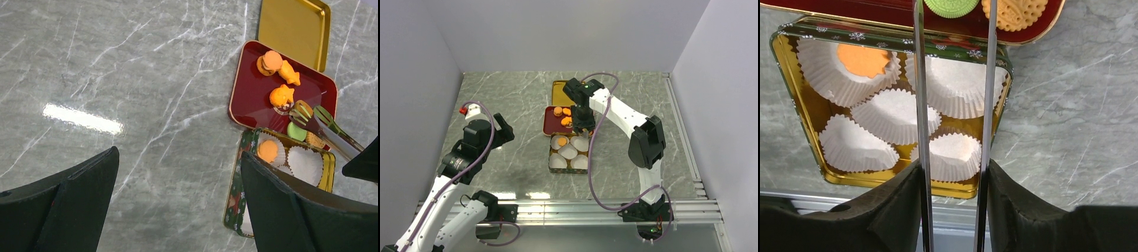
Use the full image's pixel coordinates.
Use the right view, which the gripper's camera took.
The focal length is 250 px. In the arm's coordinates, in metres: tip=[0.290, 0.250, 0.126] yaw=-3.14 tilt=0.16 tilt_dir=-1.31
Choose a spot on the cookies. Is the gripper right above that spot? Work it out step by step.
Cookies: pixel (1015, 4)
Spot straight below the gripper: (963, 79)
Error right in the picture: about 0.039 m
Error up in the picture: about 0.066 m
Picture right, in the arm's axes = (cos(yaw), sin(yaw)) = (cos(-3.14), sin(-3.14)) = (-1.000, -0.002)
Picture up, in the arm's axes = (-sin(yaw), cos(yaw)) = (0.002, -1.000)
Move = error right * picture right + error up * picture up = 0.039 * (-1.000, -0.002) + 0.066 * (0.002, -1.000) = (-0.039, -0.066) m
Target = tip + move = (0.290, 0.250) + (-0.039, -0.066) = (0.251, 0.184) m
Distance to move = sqrt((-0.039)^2 + (-0.066)^2) = 0.077 m
Lined up (within 0.02 m)? 0.077 >= 0.02, so no
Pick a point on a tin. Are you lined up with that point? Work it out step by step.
Tin: pixel (803, 119)
Spot straight below the gripper: (963, 79)
Error right in the picture: about -0.136 m
Error up in the picture: about -0.016 m
Picture right, in the arm's axes = (cos(yaw), sin(yaw)) = (cos(-3.14), sin(-3.14)) = (-1.000, -0.002)
Picture up, in the arm's axes = (-sin(yaw), cos(yaw)) = (0.002, -1.000)
Move = error right * picture right + error up * picture up = -0.136 * (-1.000, -0.002) + (-0.016) * (0.002, -1.000) = (0.136, 0.016) m
Target = tip + move = (0.290, 0.250) + (0.136, 0.016) = (0.426, 0.266) m
Distance to move = sqrt(0.136^2 + 0.016^2) = 0.137 m
Lined up (within 0.02 m)? 0.137 >= 0.02, so no
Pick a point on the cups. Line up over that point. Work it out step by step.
Cups: pixel (893, 113)
Spot straight below the gripper: (963, 79)
Error right in the picture: about -0.073 m
Error up in the picture: about -0.041 m
Picture right, in the arm's axes = (cos(yaw), sin(yaw)) = (cos(-3.14), sin(-3.14)) = (-1.000, -0.002)
Picture up, in the arm's axes = (-sin(yaw), cos(yaw)) = (0.002, -1.000)
Move = error right * picture right + error up * picture up = -0.073 * (-1.000, -0.002) + (-0.041) * (0.002, -1.000) = (0.073, 0.041) m
Target = tip + move = (0.290, 0.250) + (0.073, 0.041) = (0.363, 0.291) m
Distance to move = sqrt(0.073^2 + 0.041^2) = 0.084 m
Lined up before the move (within 0.02 m)? 0.084 >= 0.02, so no
